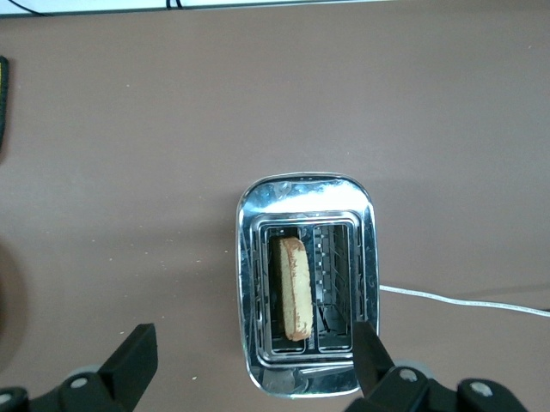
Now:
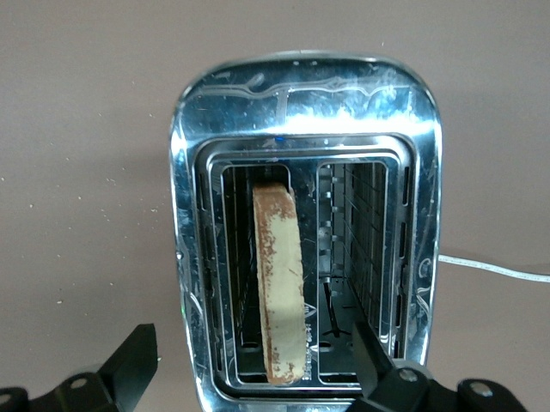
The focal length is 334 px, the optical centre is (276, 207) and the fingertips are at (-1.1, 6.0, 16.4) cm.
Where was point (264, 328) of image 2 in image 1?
[292, 304]
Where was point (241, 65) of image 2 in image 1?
[276, 179]
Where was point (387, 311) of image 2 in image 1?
[354, 304]
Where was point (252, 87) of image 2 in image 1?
[281, 189]
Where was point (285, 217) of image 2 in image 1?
[300, 250]
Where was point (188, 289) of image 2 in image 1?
[244, 295]
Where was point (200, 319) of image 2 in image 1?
[251, 313]
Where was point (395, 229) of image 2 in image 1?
[355, 258]
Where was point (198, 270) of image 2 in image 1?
[251, 284]
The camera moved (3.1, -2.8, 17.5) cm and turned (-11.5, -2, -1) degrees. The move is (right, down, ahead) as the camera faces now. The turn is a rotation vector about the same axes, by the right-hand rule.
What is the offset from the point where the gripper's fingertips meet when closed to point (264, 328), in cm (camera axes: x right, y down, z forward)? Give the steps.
Same point in image 1: (292, 304)
Lens distortion: small
Without the rotation = (292, 304) rotated by (11.5, 2, 1) degrees = (302, 235)
Disparity in y = 235 − 328 = -93 px
Pixels from centre = 235 − 207 = 28 px
Depth = (focal length × move down − pixels from centre × move ahead) ÷ disparity = (334 × (-2.8) − 28 × 17.5) ÷ (-93) = (-935.2 − 490) ÷ (-93) = -1425.2 ÷ (-93) = 15.3 cm
Right of the camera = (x − centre x) × depth ÷ focal length = (264 − 276) × 15.3 ÷ 334 = -0.5 cm
Down from the camera = (y − centre y) × depth ÷ focal length = (328 − 207) × 15.3 ÷ 334 = 5.5 cm
From the fingertips = (right, down, depth) − fingertips = (-0.5, 5.5, 15.3) − (-1.1, 6.0, 16.4) = (0.6, -0.5, -1.1) cm
Between the fingers? yes
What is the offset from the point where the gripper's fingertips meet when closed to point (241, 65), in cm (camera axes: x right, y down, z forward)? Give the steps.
Same point in image 1: (276, 179)
Lens distortion: small
Without the rotation = (276, 179) rotated by (11.5, 2, 1) degrees = (289, 109)
Disparity in x = 289 − 241 = 48 px
Pixels from centre = 289 − 276 = 13 px
Depth = (focal length × move right − pixels from centre × move ahead) ÷ disparity = (334 × 3.1 − 13 × 17.5) ÷ 48 = (1035.4 − 227.5) ÷ 48 = 807.9 ÷ 48 = 16.8 cm
Right of the camera = (x − centre x) × depth ÷ focal length = (241 − 276) × 16.8 ÷ 334 = -1.8 cm
Down from the camera = (y − centre y) × depth ÷ focal length = (65 − 207) × 16.8 ÷ 334 = -7.1 cm
From the fingertips = (right, down, depth) − fingertips = (-1.8, -7.1, 16.8) − (-1.1, 6.0, 16.4) = (-0.7, -13.1, 0.4) cm
Between the fingers? no
